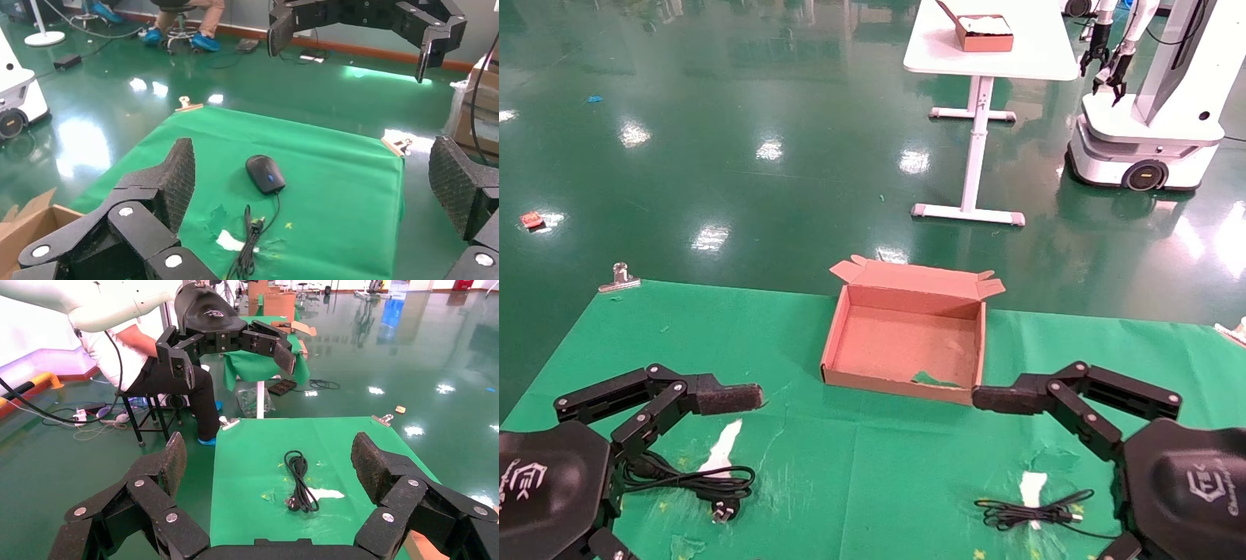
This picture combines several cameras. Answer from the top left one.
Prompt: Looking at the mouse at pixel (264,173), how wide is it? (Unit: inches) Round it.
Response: 2

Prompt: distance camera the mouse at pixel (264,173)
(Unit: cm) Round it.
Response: 75

